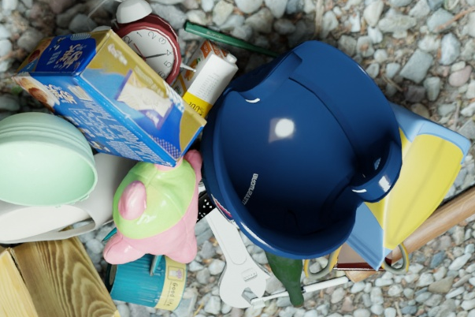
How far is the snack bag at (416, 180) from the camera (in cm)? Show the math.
Endpoints: (429, 120), (375, 270)
Actual size ≈ 21.9 cm
Size in the image = sqrt((429 - 375)^2 + (270 - 120)^2) = 159 px
Focal length ≈ 720 px
Depth = focal length * actual size / size in the image = 720 * 21.9 / 159 = 99.2 cm
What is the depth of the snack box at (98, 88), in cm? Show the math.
Endpoints: (43, 40), (182, 158)
Actual size ≈ 21.3 cm
Size in the image = sqrt((182 - 43)^2 + (158 - 40)^2) = 182 px
Depth = focal length * actual size / size in the image = 720 * 21.3 / 182 = 84.3 cm
